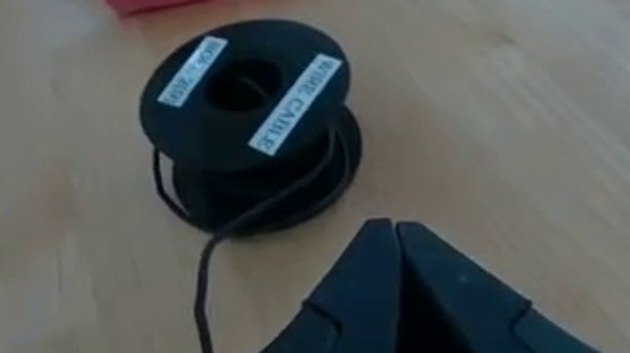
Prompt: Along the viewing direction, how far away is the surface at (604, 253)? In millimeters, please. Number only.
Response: 185

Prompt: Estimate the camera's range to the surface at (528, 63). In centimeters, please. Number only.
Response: 24.0

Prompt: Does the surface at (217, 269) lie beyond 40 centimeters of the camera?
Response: No.

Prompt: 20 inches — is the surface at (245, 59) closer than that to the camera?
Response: Yes.

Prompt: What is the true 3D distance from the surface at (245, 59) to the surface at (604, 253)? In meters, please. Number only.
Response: 0.125

